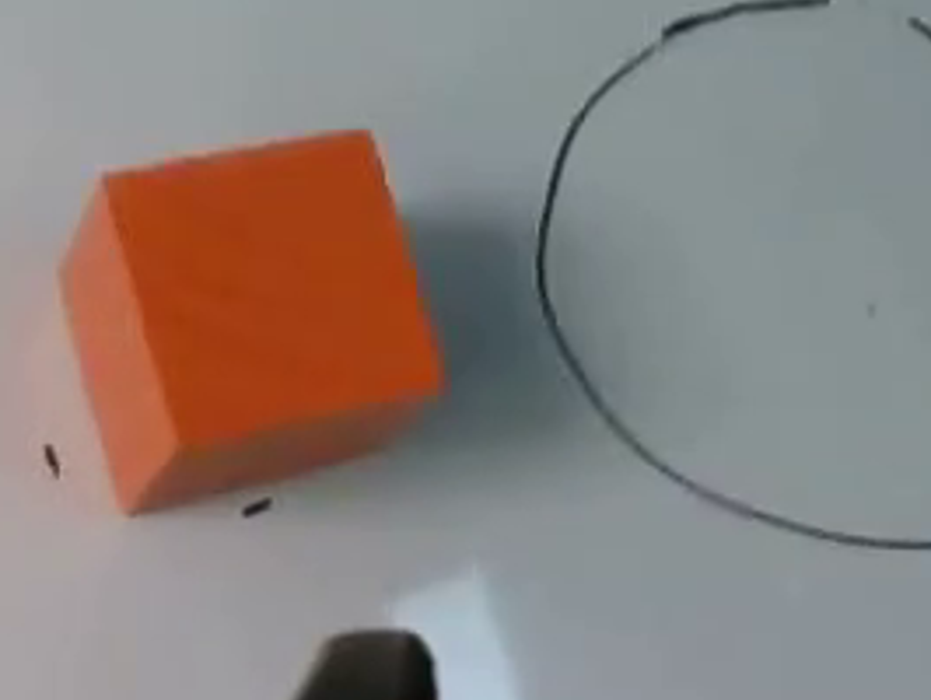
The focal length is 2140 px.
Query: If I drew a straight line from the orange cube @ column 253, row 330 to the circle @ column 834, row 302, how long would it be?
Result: About 0.153 m.
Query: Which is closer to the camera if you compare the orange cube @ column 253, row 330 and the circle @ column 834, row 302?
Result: The closer one is the orange cube.
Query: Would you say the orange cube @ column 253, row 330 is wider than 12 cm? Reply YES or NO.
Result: NO
